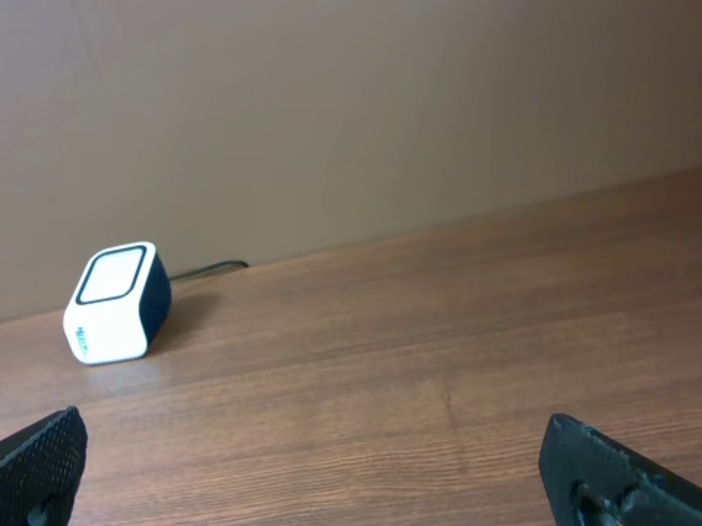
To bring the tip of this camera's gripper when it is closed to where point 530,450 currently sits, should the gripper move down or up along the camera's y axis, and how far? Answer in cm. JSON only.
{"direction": "down", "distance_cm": 8.3}

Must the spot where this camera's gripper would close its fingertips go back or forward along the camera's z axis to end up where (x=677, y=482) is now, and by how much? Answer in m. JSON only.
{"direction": "back", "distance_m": 0.025}

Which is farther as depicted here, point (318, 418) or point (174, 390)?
point (174, 390)

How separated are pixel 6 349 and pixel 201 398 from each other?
348mm

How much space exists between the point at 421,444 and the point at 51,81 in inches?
21.77

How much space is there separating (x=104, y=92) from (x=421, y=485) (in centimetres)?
53.0

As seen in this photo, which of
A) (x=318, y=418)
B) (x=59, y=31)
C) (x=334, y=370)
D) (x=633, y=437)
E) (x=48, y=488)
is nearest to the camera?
(x=48, y=488)

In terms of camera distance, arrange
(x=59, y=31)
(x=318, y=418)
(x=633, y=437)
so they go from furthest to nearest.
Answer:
(x=59, y=31)
(x=318, y=418)
(x=633, y=437)

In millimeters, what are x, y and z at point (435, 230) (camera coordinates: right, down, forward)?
(109, -43, 634)

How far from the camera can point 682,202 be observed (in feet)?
1.851

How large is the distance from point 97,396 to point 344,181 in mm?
372

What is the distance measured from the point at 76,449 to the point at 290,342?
1.251 ft

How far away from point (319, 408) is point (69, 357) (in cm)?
33.5

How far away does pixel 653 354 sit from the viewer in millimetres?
361

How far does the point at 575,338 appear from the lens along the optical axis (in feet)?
1.290

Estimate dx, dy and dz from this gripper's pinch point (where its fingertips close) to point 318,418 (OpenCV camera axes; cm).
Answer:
(-1.8, 8.6, 27.1)

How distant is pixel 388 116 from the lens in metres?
0.575

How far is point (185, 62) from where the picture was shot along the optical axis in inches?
20.71

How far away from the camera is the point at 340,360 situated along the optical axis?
0.425 metres

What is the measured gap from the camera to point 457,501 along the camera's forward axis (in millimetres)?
283

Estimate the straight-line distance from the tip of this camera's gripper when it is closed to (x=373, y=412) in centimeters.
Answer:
27.8

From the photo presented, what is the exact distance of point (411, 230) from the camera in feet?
2.118

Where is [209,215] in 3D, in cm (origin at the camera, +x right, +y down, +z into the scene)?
(-18.6, -6.3, 61.3)

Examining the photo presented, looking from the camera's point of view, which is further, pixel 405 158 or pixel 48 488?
pixel 405 158

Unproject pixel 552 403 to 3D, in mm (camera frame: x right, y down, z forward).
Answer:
(137, 97, 337)

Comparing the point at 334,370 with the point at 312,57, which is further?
the point at 312,57

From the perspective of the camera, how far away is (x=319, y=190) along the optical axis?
24.01 inches
